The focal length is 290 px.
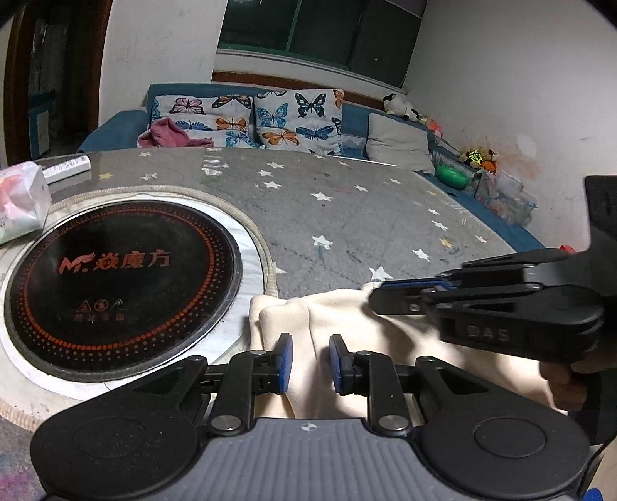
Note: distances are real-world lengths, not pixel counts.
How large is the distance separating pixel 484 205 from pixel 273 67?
1.97m

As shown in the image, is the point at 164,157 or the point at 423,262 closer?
the point at 423,262

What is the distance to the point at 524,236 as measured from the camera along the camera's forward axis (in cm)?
152.3

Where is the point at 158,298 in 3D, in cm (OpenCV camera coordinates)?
(-11.5, 2.0, 19.5)

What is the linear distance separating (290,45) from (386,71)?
1082 mm

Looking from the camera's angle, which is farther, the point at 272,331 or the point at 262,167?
the point at 262,167

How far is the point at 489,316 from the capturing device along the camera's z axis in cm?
10.7

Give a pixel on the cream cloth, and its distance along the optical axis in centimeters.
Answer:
(332, 320), 18.1 centimeters

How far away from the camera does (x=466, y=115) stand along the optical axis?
77.96 inches

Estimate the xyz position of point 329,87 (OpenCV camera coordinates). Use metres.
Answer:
(0.173, -1.647, 2.183)

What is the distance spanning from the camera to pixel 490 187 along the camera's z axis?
1687 millimetres

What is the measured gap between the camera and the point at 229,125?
57.77 inches

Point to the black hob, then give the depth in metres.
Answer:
[120, 285], 0.193 metres

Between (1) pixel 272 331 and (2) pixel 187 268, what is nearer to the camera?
(1) pixel 272 331

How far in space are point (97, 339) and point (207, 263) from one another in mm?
116

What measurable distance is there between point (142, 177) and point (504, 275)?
1.385 ft

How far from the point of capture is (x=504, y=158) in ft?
5.74

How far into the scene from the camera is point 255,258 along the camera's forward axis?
256 millimetres

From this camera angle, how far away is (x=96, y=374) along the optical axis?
0.13 m
